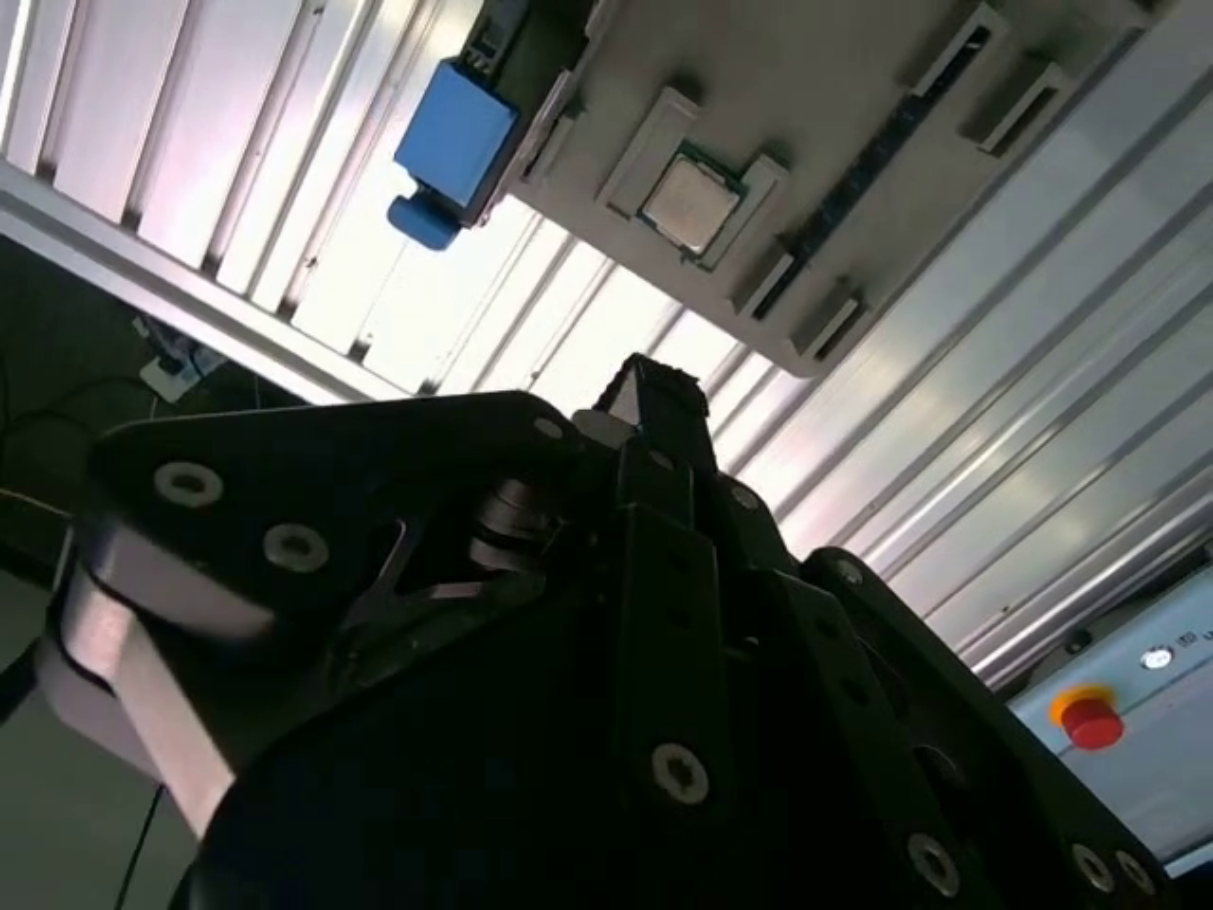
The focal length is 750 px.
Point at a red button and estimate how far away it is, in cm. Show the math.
Position in the image: (1092, 725)
Edge pixels: (1070, 739), (1112, 710)
Apparent size = sqrt((1112 - 1070)^2 + (739 - 710)^2) = 51 px
Physical size: about 2.8 cm
Depth = focal length * physical size / apparent size = 750 * 2.8 / 51 = 41.2 cm
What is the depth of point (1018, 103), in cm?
28.3
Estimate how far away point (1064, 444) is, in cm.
39.0
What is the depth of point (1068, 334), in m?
0.360
